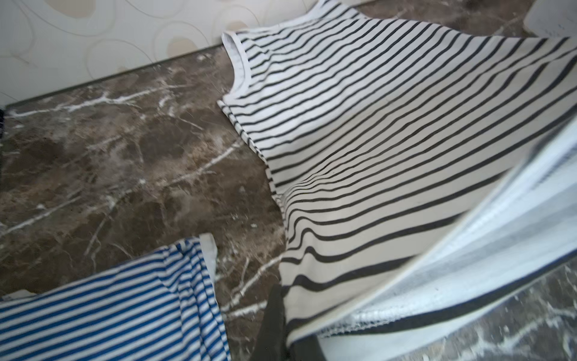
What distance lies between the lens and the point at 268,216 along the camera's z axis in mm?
266

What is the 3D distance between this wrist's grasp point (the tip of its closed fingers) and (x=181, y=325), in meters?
0.165

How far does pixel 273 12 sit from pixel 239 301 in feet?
1.582

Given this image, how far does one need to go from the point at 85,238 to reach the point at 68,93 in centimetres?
23.9

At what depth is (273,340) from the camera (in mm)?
63

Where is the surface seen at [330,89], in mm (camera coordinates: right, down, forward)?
(74, -143, 342)

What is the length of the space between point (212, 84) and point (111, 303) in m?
0.307

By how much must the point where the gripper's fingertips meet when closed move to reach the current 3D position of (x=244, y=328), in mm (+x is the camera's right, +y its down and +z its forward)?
(-46, 101, 125)

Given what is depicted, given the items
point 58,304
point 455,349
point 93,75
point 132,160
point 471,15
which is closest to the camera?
point 58,304

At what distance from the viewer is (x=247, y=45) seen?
37.6 centimetres

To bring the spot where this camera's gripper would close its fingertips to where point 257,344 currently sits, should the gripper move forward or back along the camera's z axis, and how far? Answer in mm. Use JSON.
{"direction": "back", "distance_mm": 32}

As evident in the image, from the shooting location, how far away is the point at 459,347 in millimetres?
222

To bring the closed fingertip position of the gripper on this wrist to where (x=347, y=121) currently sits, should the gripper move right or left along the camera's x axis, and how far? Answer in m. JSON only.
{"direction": "right", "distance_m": 0.095}

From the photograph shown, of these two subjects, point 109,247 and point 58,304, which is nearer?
point 58,304

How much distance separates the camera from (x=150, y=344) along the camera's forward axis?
0.198 meters

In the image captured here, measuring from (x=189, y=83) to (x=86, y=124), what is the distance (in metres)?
0.163

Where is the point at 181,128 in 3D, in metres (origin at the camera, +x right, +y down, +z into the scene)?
(-0.160, -0.074, 0.311)

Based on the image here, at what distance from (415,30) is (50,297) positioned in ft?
2.127

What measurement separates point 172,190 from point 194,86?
0.174 metres

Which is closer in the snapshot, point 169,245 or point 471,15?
point 169,245

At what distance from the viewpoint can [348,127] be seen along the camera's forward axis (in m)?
0.309

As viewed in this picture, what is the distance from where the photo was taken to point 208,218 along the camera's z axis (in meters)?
0.262

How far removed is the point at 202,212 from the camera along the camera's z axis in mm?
265

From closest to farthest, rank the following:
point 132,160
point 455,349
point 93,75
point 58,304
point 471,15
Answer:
point 58,304
point 455,349
point 132,160
point 93,75
point 471,15

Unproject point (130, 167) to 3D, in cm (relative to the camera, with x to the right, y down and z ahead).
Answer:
(-22.0, -1.7, 28.5)

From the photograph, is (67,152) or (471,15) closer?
(67,152)

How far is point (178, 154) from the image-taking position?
0.295 meters
